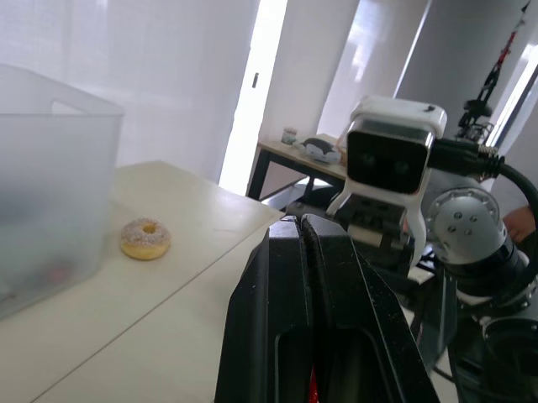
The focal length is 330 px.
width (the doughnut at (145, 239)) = 74 mm
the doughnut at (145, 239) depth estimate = 491 mm
